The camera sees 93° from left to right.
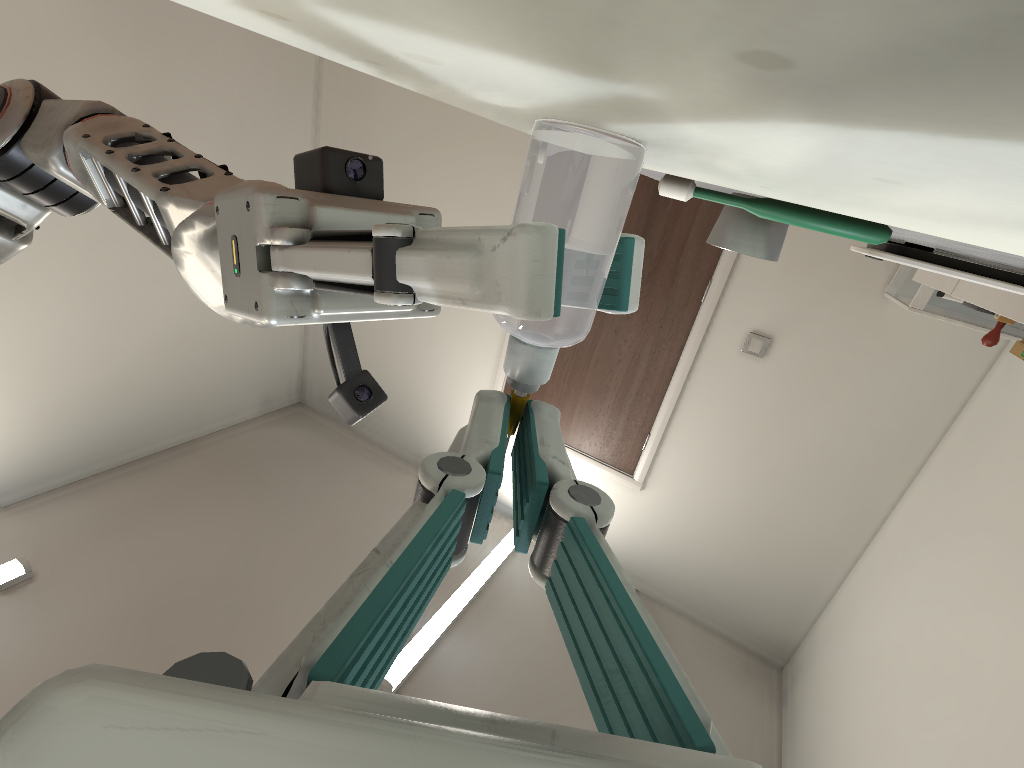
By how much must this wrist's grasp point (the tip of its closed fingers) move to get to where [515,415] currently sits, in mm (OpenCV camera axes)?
(2, -10, 8)

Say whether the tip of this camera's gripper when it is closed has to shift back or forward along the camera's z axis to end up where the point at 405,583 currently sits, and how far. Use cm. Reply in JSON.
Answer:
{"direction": "back", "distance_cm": 8.4}

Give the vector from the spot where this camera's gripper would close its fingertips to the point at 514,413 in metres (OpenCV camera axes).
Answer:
(0.001, -0.010, 0.007)

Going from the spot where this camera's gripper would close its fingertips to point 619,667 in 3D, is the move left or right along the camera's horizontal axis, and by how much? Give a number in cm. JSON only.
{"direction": "right", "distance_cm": 2.0}

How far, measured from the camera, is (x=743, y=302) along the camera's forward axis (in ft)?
6.445

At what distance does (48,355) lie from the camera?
207.7cm

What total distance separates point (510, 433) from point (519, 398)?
0.053 ft

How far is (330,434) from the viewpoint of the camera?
318.6 centimetres

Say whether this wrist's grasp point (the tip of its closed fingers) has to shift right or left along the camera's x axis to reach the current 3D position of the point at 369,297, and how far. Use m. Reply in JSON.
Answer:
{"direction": "left", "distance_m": 0.070}

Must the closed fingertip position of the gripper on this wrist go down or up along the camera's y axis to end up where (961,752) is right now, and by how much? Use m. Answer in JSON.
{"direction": "down", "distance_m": 0.802}

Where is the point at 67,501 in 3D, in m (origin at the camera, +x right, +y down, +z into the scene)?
(-2.045, 0.541, 2.248)

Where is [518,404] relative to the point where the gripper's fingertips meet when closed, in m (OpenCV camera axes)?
(0.003, -0.014, 0.006)

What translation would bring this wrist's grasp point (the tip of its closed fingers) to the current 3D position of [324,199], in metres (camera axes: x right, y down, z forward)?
(-0.084, -0.104, 0.049)

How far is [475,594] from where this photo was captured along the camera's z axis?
2264 mm

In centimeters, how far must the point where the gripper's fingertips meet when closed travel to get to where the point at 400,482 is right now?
287.4

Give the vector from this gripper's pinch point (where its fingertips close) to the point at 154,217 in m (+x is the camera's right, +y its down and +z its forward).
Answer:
(-0.267, -0.146, 0.194)

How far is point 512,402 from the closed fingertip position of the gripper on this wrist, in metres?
0.016

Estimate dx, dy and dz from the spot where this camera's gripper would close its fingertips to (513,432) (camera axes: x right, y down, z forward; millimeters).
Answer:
(1, -3, 12)
